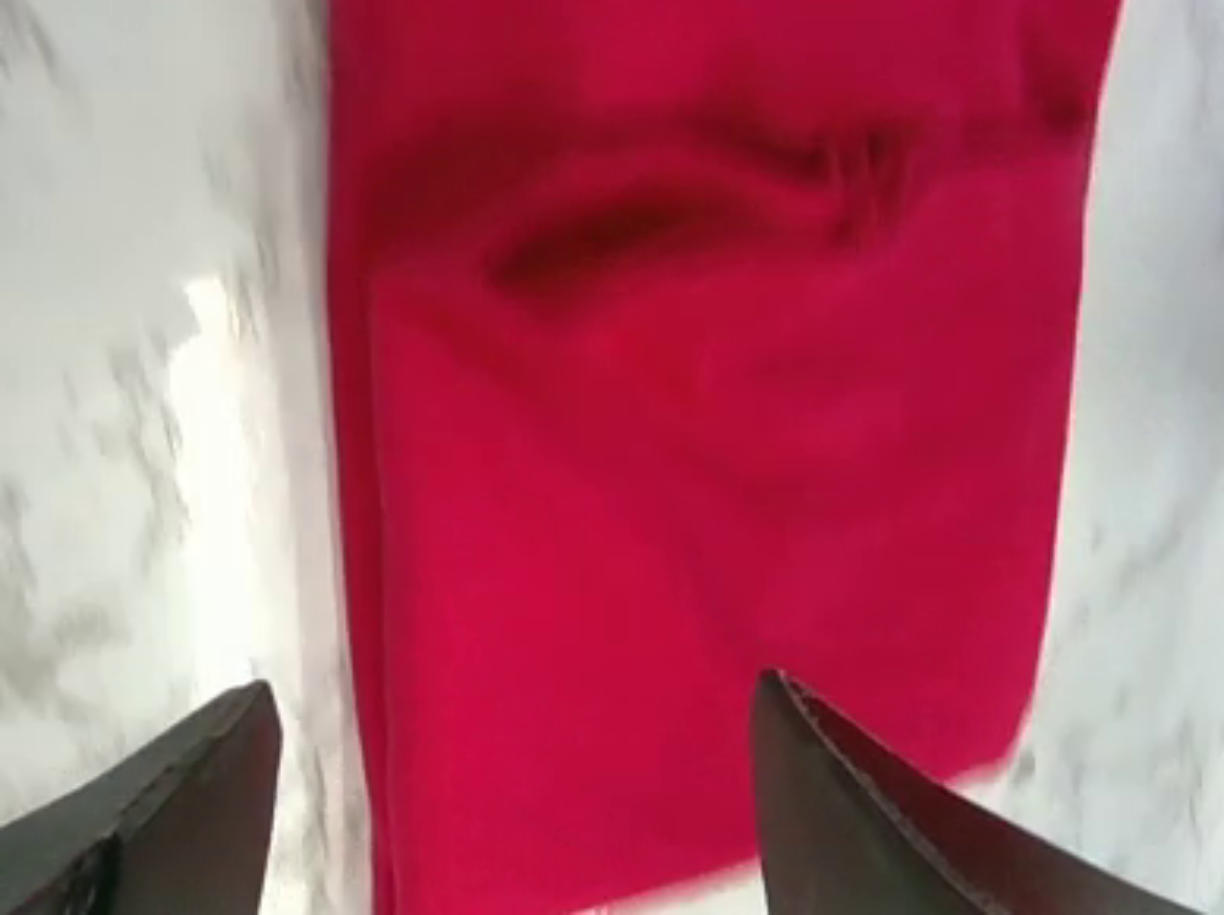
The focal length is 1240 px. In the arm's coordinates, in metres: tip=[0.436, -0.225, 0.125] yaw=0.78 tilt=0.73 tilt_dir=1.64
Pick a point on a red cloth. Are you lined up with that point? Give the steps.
Red cloth: at (715, 73)
Spot straight below the gripper: (223, 475)
Offset right in the picture: about 0.103 m
Offset up in the picture: about 0.074 m
Picture right, in the arm's axes = (cos(yaw), sin(yaw)) = (cos(0.78), sin(0.78)) = (0.711, 0.703)
Picture up, in the arm's axes = (-sin(yaw), cos(yaw)) = (-0.703, 0.711)
Move = offset right * picture right + offset up * picture up = 0.103 * (0.711, 0.703) + 0.074 * (-0.703, 0.711) = (0.021, 0.125) m
Goal = tip + move = (0.436, -0.225) + (0.021, 0.125) = (0.457, -0.100) m
Distance to move = sqrt(0.021^2 + 0.125^2) = 0.127 m
Lined up (within 0.02 m)? 0.127 >= 0.02, so no
